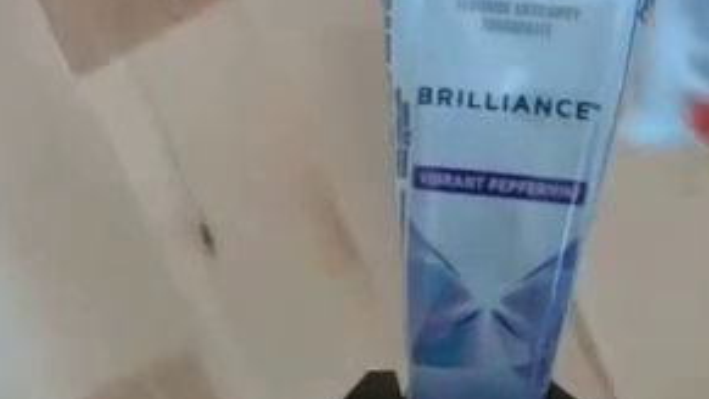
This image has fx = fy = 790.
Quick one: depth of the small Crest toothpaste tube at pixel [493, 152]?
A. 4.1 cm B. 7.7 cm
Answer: B
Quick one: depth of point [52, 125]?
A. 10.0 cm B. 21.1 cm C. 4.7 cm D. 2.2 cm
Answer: B
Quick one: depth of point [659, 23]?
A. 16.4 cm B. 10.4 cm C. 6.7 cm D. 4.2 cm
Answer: A
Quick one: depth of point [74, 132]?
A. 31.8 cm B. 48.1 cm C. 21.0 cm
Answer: C
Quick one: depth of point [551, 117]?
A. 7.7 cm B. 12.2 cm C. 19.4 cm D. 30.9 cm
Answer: A
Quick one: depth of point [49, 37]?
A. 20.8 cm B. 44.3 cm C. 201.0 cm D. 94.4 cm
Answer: A
